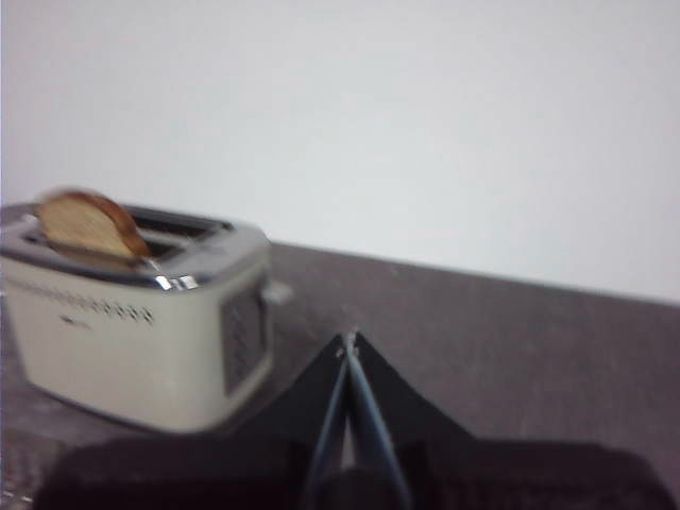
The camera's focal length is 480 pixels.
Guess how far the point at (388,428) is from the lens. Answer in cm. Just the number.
8.2

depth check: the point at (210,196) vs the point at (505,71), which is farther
point at (210,196)

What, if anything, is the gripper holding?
The gripper isn't holding anything.

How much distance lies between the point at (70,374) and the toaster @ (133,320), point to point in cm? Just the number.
12.1

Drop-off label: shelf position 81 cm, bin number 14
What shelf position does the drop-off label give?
81 cm

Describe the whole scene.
A cream toaster with a slice of bread sticking out of its top sits on the left side of a dark surface. Behind it is a plain pale wall, and the rest of the surface is mostly bare. Dark gripper fingers reach in from the bottom of the view.

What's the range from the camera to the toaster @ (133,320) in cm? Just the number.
39.8

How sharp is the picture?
Soft and somewhat blurry

